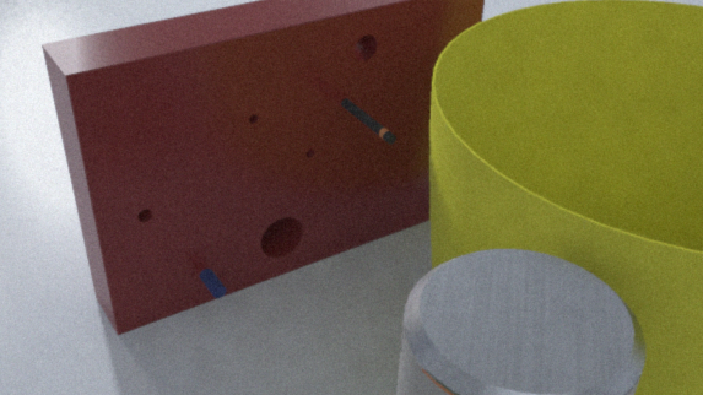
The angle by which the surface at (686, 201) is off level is 83°.
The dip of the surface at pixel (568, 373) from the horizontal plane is 0°.
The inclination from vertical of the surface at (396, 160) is 0°.
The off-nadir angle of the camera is 55°.
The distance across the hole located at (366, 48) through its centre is 0.5 inches.
